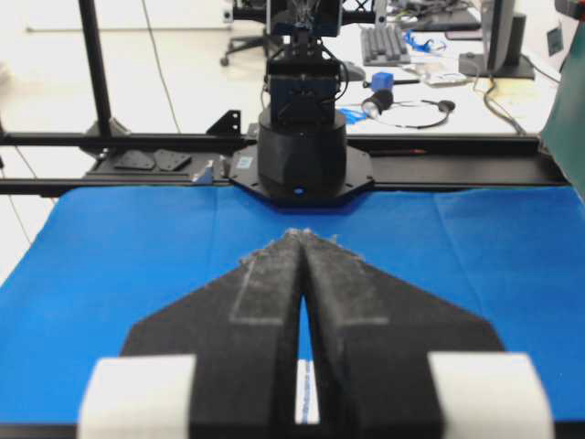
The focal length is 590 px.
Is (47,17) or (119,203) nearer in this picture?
(119,203)

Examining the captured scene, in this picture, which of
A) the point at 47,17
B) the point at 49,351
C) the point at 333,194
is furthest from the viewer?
the point at 47,17

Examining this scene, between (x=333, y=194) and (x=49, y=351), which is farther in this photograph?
(x=333, y=194)

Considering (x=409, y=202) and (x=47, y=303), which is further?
(x=409, y=202)

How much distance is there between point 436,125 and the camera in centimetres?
105.3

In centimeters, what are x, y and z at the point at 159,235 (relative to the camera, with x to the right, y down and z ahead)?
(-14.8, 0.9, 68.2)

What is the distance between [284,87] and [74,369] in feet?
1.24

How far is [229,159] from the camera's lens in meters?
0.85

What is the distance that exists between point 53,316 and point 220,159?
0.37 meters

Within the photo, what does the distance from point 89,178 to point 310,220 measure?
0.31 m

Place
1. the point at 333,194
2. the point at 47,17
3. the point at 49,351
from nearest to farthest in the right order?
the point at 49,351
the point at 333,194
the point at 47,17

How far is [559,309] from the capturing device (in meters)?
0.59

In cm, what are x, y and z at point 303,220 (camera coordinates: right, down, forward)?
(1.8, -0.9, 71.9)

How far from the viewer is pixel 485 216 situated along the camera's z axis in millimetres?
745

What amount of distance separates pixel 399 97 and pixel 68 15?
2684mm

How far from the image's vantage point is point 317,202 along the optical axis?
733 millimetres

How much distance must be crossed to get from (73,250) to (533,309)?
48.5 cm

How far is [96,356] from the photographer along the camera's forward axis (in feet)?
1.69

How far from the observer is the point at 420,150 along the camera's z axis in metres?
0.91

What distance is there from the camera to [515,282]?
62.8 centimetres

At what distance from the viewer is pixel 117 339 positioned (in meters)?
0.53

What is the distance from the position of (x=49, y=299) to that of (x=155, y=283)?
102 mm

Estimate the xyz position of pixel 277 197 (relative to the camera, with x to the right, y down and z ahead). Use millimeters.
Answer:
(-14, -38, 728)
